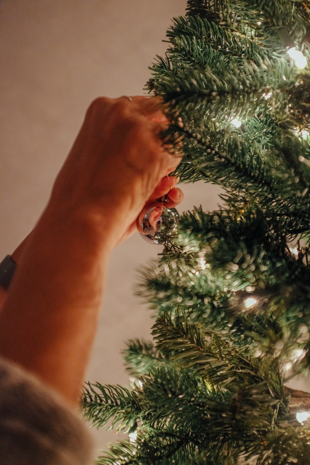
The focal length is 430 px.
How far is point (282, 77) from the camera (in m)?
0.257
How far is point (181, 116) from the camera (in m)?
0.238
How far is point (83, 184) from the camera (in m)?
0.280
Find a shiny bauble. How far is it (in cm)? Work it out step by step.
Pixel: (158, 223)
Endpoints: (147, 241), (170, 205)
Size in the image = sqrt((170 - 147)^2 + (241 - 205)^2) = 43 px
Physical size ≈ 3.2 cm
Depth = focal length * physical size / size in the image = 430 * 3.2 / 43 = 32.0 cm
